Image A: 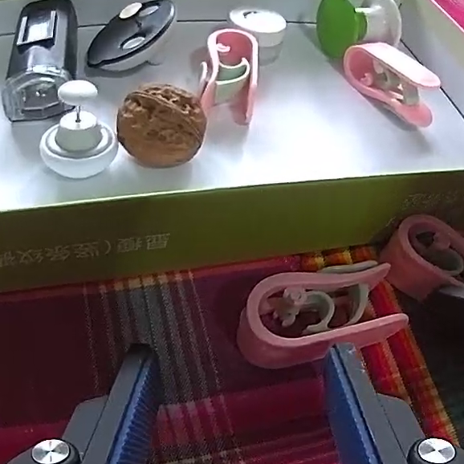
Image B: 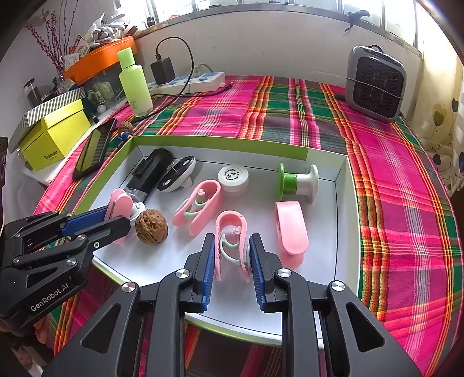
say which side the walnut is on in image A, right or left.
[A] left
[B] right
A
